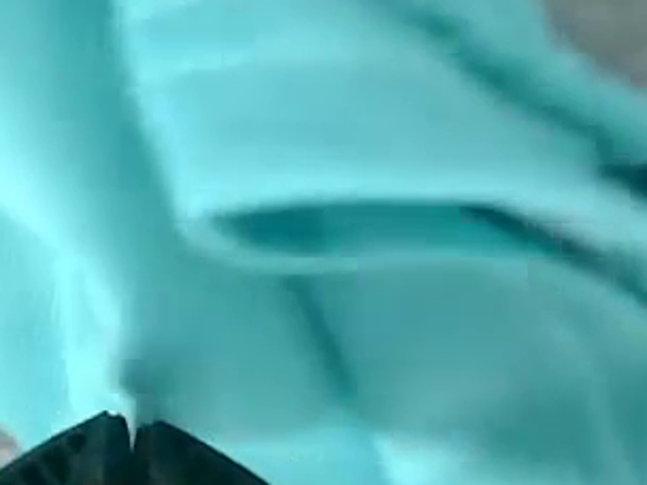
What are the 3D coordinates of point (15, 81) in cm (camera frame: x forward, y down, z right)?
(11.8, -2.0, -3.8)

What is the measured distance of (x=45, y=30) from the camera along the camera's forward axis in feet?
0.382

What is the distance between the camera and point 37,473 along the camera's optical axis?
0.110 m

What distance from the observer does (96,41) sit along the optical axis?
0.117 meters

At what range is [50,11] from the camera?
0.381 ft

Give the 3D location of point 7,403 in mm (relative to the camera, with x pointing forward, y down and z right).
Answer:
(157, 27, -54)

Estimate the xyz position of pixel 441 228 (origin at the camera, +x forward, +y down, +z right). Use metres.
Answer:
(0.122, -0.002, 0.014)

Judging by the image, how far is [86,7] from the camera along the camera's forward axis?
11.6cm

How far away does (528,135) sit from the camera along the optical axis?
0.372ft

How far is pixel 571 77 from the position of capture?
11.2 cm

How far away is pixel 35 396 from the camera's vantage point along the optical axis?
0.156 meters

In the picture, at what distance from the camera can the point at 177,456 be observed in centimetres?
12.0
